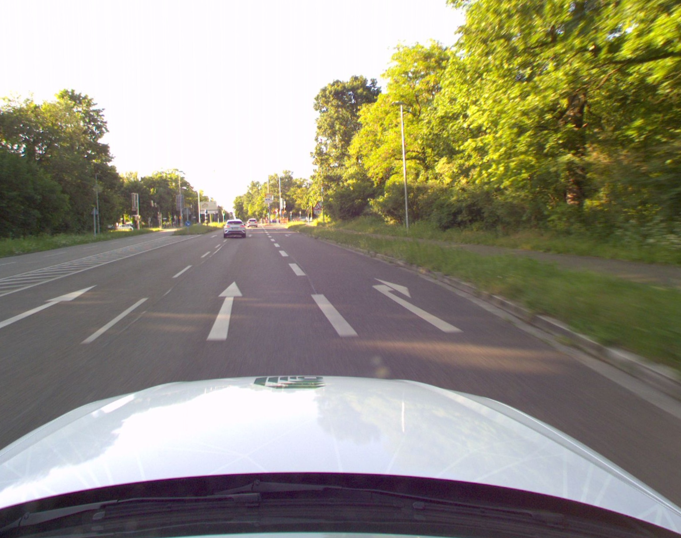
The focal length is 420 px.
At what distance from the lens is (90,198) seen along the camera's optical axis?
4609 centimetres

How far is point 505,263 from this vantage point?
946 centimetres

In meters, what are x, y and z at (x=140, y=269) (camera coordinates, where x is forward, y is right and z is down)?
(12.97, -6.48, 0.04)

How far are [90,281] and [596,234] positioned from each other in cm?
1447

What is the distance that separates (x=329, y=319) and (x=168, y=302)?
3.34 metres

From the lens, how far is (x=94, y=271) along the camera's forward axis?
12538 millimetres

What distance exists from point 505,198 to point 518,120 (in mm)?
2750

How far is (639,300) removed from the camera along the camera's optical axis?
5.73m

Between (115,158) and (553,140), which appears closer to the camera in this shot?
(553,140)

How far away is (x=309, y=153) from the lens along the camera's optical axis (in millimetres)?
60371

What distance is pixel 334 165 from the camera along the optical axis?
68226mm

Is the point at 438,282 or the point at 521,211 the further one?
the point at 521,211

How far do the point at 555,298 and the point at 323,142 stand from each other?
180ft

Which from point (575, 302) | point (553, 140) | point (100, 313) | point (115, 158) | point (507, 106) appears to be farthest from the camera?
point (115, 158)

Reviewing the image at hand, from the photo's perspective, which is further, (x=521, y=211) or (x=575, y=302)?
(x=521, y=211)

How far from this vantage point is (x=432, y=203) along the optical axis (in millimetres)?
27371

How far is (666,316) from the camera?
503cm

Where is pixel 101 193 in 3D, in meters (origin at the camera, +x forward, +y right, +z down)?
(55.94, -34.51, -10.57)

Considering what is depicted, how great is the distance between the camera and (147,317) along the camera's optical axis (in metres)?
6.51

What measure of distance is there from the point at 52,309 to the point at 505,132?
47.4 ft

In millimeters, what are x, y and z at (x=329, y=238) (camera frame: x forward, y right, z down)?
(28585, -900, -2129)

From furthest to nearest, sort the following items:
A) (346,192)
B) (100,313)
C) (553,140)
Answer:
1. (346,192)
2. (553,140)
3. (100,313)

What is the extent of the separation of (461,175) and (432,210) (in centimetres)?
814
